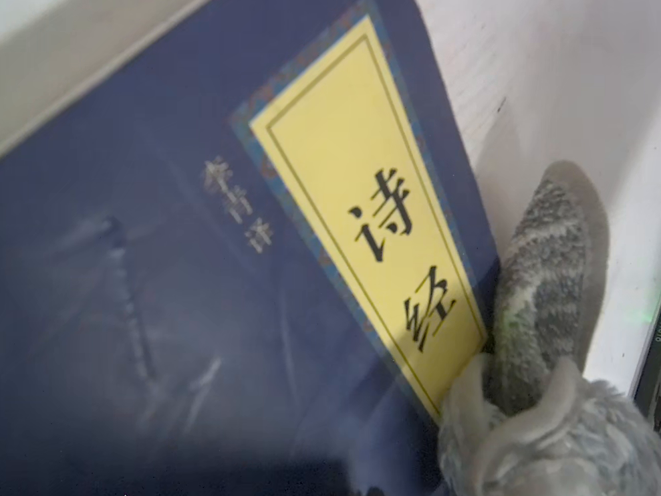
Q: how far is it the cloth at 547,416 to the cover at 76,313
A rough figure will do.
A: About 4 inches.
Q: Estimate the camera's range to pixel 576,389. A rough figure will do.
A: About 4 inches.
Q: i need the depth for the cover at 76,313
A rough figure will do.
A: About 2 inches.
